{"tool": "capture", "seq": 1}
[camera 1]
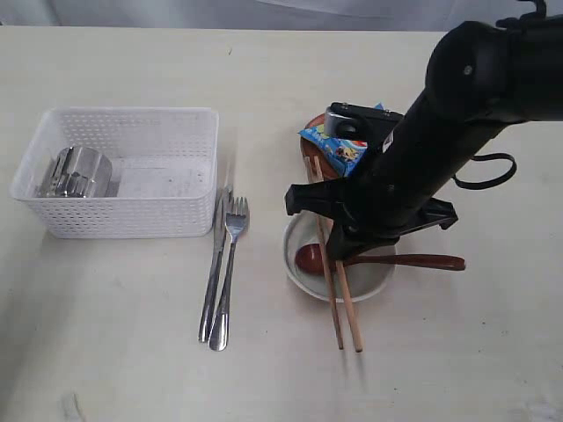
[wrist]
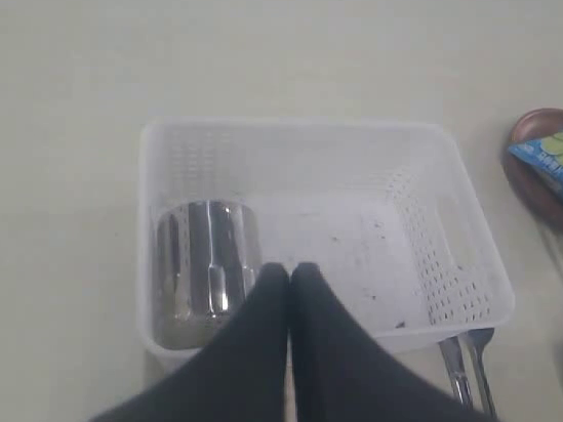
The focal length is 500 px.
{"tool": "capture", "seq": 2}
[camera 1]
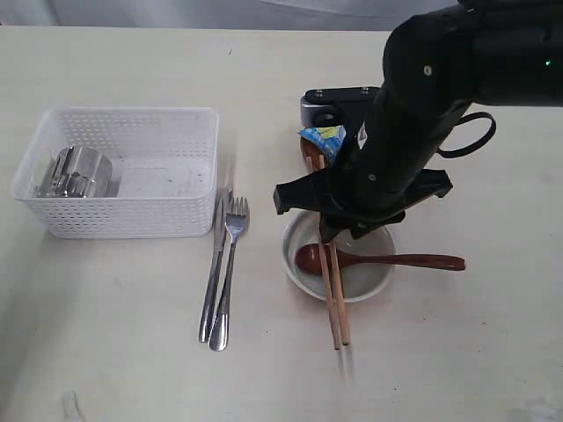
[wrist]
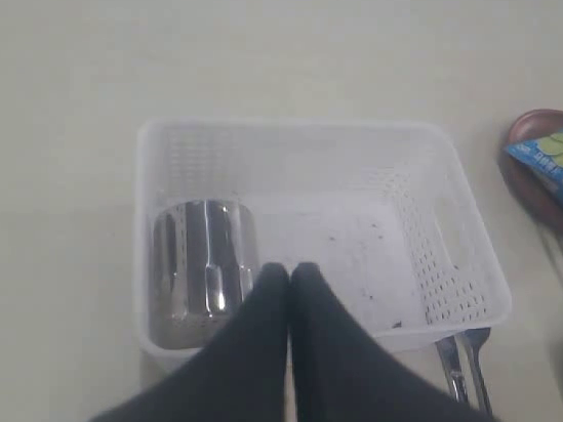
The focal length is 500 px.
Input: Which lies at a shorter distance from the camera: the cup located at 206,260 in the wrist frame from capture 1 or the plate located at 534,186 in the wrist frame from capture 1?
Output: the cup
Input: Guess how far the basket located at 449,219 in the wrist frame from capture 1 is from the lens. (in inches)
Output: 14.6 inches
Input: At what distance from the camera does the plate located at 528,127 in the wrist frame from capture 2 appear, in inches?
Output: 20.2 inches
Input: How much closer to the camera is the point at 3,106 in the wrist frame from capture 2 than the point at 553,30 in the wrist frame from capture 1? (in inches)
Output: 8.7 inches
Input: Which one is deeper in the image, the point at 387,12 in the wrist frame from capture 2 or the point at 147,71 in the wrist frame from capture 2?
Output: the point at 387,12 in the wrist frame from capture 2
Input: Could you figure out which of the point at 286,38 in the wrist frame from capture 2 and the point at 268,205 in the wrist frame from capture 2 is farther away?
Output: the point at 286,38 in the wrist frame from capture 2
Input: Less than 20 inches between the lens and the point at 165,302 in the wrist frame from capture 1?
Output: yes
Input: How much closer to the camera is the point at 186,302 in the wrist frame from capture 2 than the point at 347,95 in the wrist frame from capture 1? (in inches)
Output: 6.7 inches
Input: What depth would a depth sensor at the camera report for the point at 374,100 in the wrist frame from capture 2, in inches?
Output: 19.5 inches
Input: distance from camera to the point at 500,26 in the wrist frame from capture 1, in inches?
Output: 23.8 inches
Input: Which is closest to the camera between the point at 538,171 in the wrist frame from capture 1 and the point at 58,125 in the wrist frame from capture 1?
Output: the point at 58,125 in the wrist frame from capture 1
